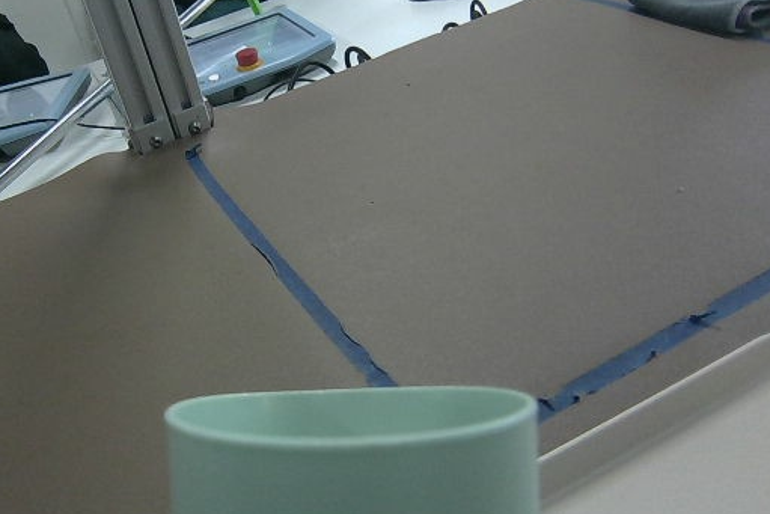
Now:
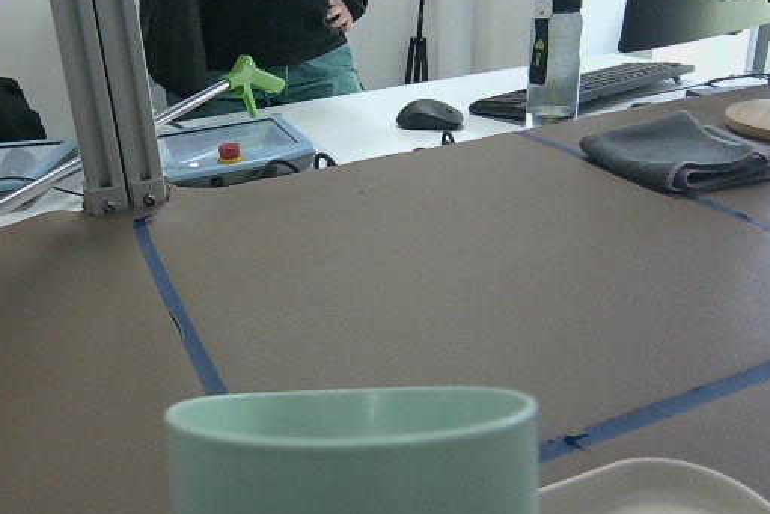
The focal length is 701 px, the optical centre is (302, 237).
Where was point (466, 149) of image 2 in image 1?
[503, 19]
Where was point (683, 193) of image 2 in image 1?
[747, 34]
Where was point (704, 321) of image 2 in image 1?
out of view
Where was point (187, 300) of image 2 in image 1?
[266, 229]
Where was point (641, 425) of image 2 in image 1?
[763, 292]
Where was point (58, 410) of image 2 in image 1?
[177, 361]
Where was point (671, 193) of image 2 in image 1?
[733, 35]
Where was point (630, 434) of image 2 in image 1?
[755, 303]
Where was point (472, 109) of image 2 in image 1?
out of view
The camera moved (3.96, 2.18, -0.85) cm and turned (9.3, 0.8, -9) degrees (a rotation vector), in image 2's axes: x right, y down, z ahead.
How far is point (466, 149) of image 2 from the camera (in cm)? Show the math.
Match in image 1: (503, 19)
Lens distortion: small
Without the rotation = (503, 19) rotated by (-9.3, -0.8, 9) degrees = (508, 171)
Disparity in x = 508 - 466 = 42 px
Pixels from centre = 508 - 302 = 206 px
Depth = (focal length * move right - pixels from centre * move ahead) / disparity = (701 * 3.96 - 206 * (-0.85)) / 42 = (2775.96 - (-175.1)) / 42 = 2951.06 / 42 = 70.3 cm
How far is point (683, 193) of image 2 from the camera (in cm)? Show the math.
Match in image 1: (747, 34)
Lens distortion: small
Without the rotation = (747, 34) rotated by (-9.3, -0.8, 9) degrees = (739, 222)
Disparity in x = 739 - 683 = 56 px
Pixels from centre = 739 - 302 = 437 px
Depth = (focal length * move right - pixels from centre * move ahead) / disparity = (701 * 3.96 - 437 * (-0.85)) / 56 = (2775.96 - (-371.45)) / 56 = 3147.41 / 56 = 56.2 cm
